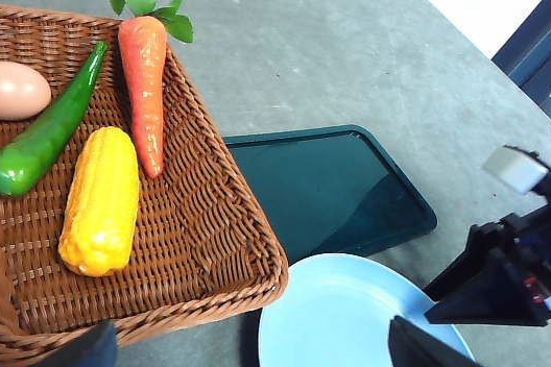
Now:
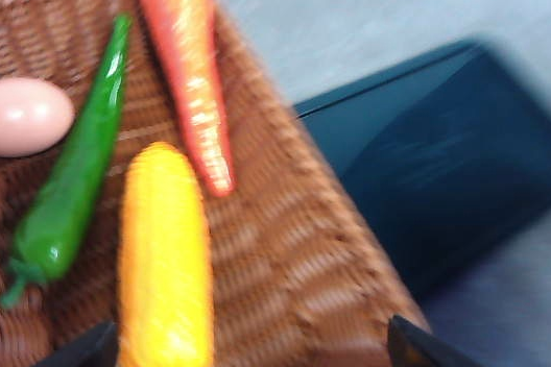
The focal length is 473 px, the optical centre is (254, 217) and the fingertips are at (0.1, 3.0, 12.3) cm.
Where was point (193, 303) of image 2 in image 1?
[123, 216]
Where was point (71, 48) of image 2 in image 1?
[56, 60]
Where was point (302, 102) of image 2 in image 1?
[226, 137]
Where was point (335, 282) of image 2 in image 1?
[227, 234]
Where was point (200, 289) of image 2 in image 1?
[129, 209]
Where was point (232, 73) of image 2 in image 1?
[174, 96]
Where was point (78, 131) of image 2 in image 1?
[53, 107]
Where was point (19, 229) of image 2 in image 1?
out of view
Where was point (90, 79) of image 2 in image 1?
[67, 83]
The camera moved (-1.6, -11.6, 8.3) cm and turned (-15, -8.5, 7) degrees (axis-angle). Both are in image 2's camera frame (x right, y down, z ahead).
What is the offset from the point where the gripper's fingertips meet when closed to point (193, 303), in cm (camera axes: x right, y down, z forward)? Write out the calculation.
In image 1: (123, 216)
Lens distortion: small
Corrected for the turn = (123, 216) rotated by (15, 8.5, -7) degrees = (187, 103)
Disparity in y = 103 − 303 = -200 px
Pixels from centre = 103 − 217 = -114 px
Depth = (focal length × move down − pixels from centre × move ahead) / disparity = (473 × (-11.6) − (-114) × 8.3) / (-200) = (-5486.8 − (-946.2)) / (-200) = -4540.6 / (-200) = 22.7 cm
Right of the camera = (x − centre x) × depth / focal length = (193 − 254) × 22.7 / 473 = -2.9 cm
Down from the camera = (y − centre y) × depth / focal length = (303 − 217) × 22.7 / 473 = 4.1 cm
From the fingertips = (right, down, depth) − fingertips = (-2.9, 4.1, 22.7) − (0.1, 3.0, 12.3) = (-3.0, 1.1, 10.4) cm
Is that point where the fingertips would close? no
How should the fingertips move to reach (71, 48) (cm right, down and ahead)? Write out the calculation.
In image 1: (56, 60)
Lens distortion: small
Corrected for the turn = (56, 60) rotated by (15, 8.5, -7) degrees = (89, -56)
Disparity in y = -56 − 48 = -104 px
Pixels from centre = -56 − 217 = -273 px
Depth = (focal length × move down − pixels from centre × move ahead) / disparity = (473 × (-11.6) − (-273) × 8.3) / (-104) = (-5486.8 − (-2265.9)) / (-104) = -3220.9 / (-104) = 31.0 cm
Right of the camera = (x − centre x) × depth / focal length = (71 − 254) × 31.0 / 473 = -12.0 cm
Down from the camera = (y − centre y) × depth / focal length = (48 − 217) × 31.0 / 473 = -11.1 cm
From the fingertips = (right, down, depth) − fingertips = (-12.0, -11.1, 31.0) − (0.1, 3.0, 12.3) = (-12.1, -14.1, 18.7) cm
Is that point where the fingertips would close? no
